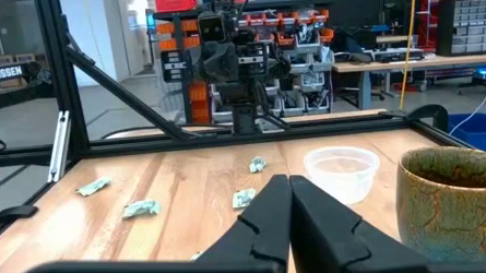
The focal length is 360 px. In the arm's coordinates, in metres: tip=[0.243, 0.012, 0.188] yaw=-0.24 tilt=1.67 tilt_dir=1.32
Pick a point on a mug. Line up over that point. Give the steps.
Mug: pixel (460, 201)
Going straight down, the gripper lands: below the image
Error right in the image ~ 0.147 m
Error up in the image ~ 0.155 m
Image right, in the arm's axes = (cos(yaw), sin(yaw)) = (cos(-0.24), sin(-0.24)) = (0.971, -0.238)
Image up, in the arm's axes = (-sin(yaw), cos(yaw)) = (0.238, 0.971)
Move = error right * image right + error up * image up = 0.147 * (0.971, -0.238) + 0.155 * (0.238, 0.971) = (0.180, 0.116) m
New position = tip + move = (0.243, 0.012) + (0.180, 0.116) = (0.423, 0.128) m
Distance to move = sqrt(0.180**2 + 0.116**2) = 0.214 m
Already lined up (within 0.02 m)? 0.214 >= 0.02, so no
